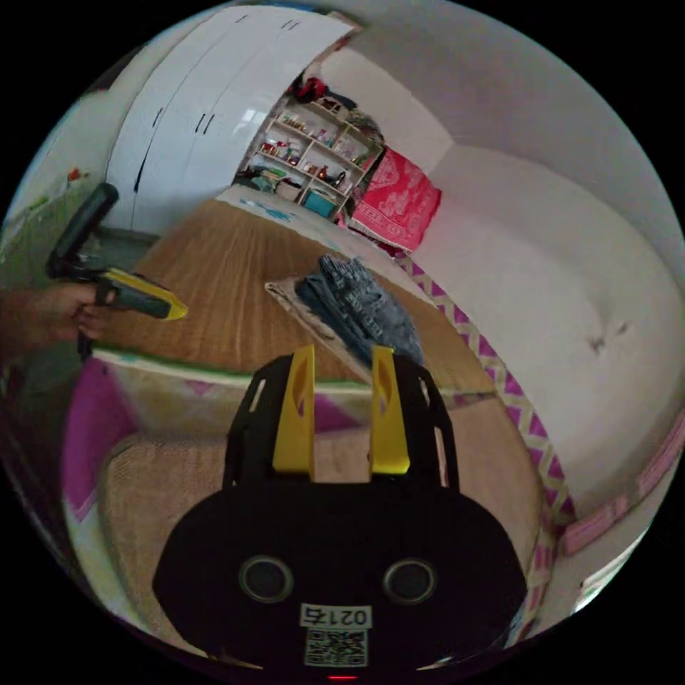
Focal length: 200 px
The actual distance between pixel (456, 297) and pixel (340, 374) is close to 1.98 metres.
The actual distance between pixel (402, 228) and pixel (211, 391) is close to 2.72 metres.
The actual distance between pixel (187, 381) and pixel (521, 331) is close to 2.17 metres.
The range from the camera to pixel (521, 331) is 1.41 metres.
Depth-wise, pixel (456, 297) exceeds pixel (211, 391) by 1.66 metres.
Pixel (477, 326) is at a depth of 1.77 metres.
